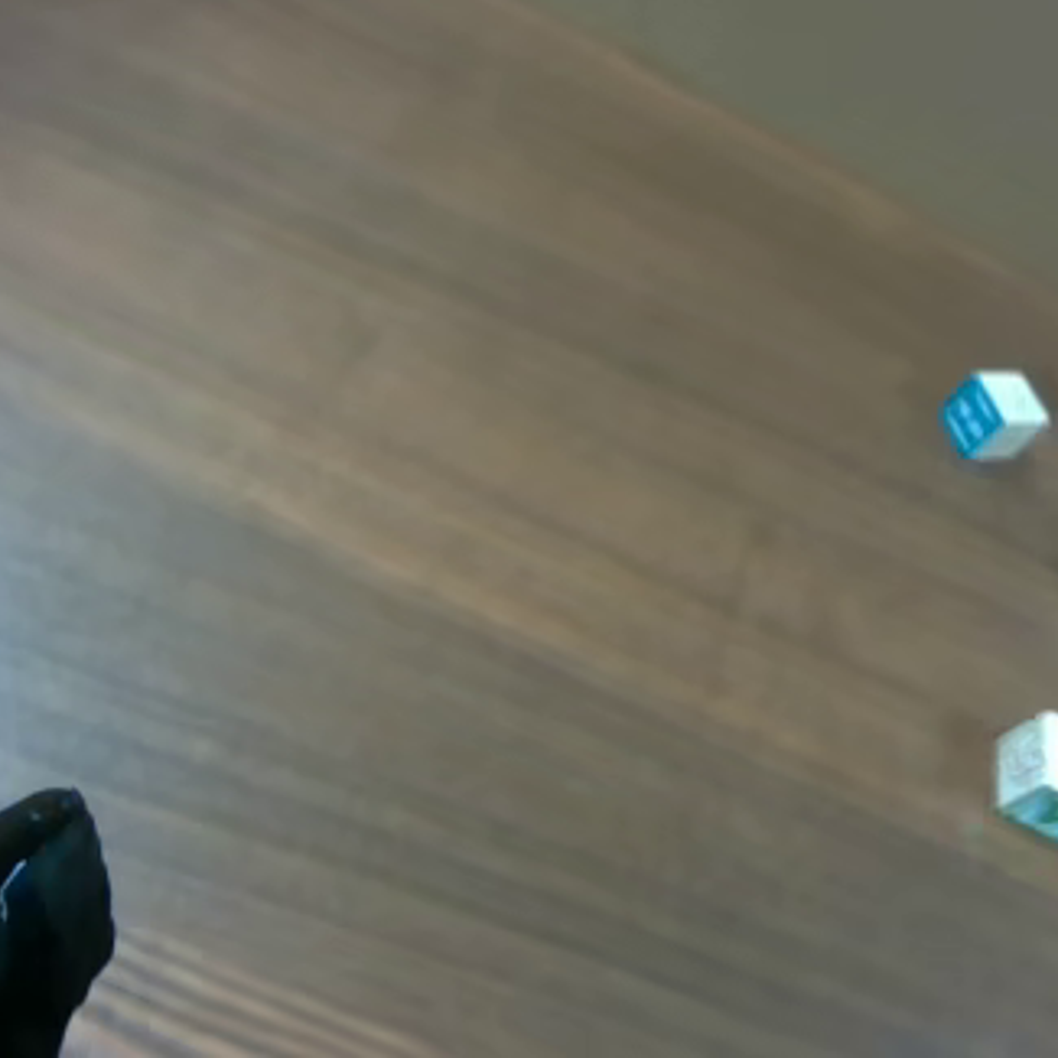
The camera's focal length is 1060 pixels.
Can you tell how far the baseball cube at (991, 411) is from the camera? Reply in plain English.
0.486 m from the camera.
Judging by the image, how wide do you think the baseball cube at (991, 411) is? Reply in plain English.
Something like 0.042 m.
